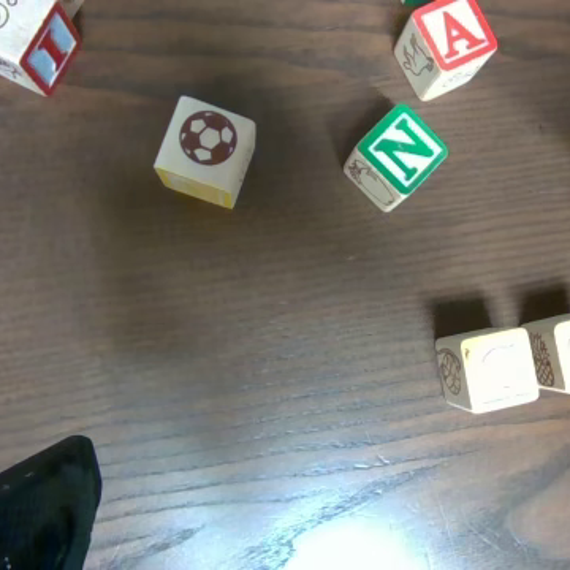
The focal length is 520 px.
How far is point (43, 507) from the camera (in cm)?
8.3
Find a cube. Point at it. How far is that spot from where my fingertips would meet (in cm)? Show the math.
Where the fingertips would meet: at (337, 467), depth ≈ 9.5 cm
Cube: at (206, 151), depth ≈ 19.3 cm
Ahead = object depth - fingertip depth = 19.3 - 9.5 = 9.8 cm
Right of the fingertips ≈ -5.0 cm
Down from the fingertips ≈ -8.4 cm
Distance = √(ahead² + right² + down²) = √(9.8² + (-5.0)² + (-8.4)²) = 13.8 cm
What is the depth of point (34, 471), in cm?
8.1
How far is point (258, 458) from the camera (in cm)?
21.6
